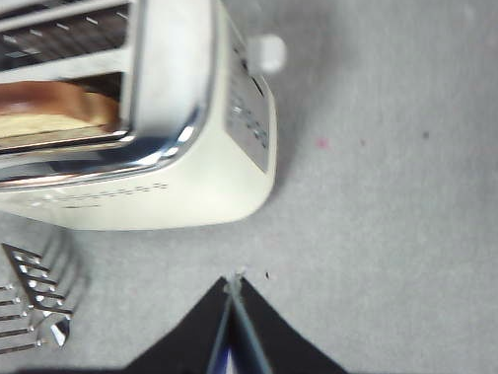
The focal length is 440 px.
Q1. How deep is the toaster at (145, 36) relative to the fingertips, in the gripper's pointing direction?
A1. 18.2cm

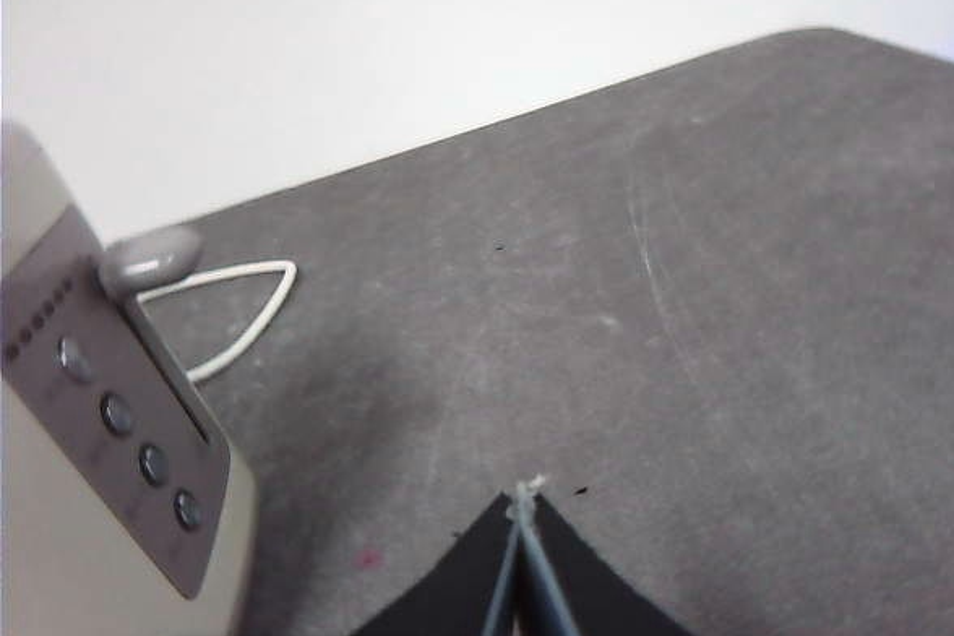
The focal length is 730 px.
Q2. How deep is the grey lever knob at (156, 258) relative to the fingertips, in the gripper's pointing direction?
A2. 10.9cm

